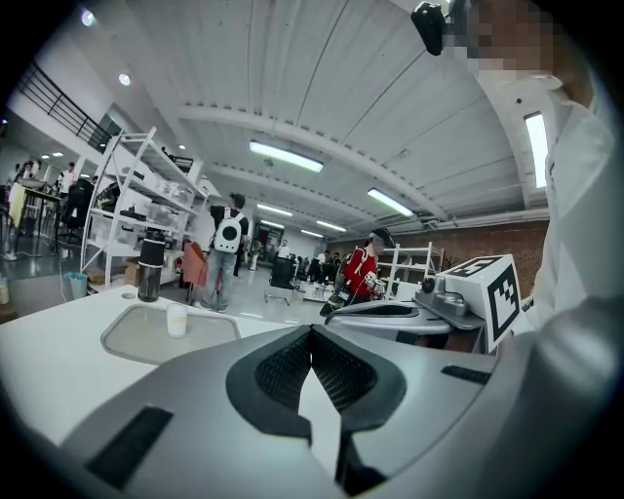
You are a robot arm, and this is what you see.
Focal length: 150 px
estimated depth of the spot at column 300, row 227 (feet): 16.1
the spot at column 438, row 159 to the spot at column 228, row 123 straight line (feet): 10.6
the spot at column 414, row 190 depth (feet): 8.3
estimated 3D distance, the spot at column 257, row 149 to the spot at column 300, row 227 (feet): 10.1
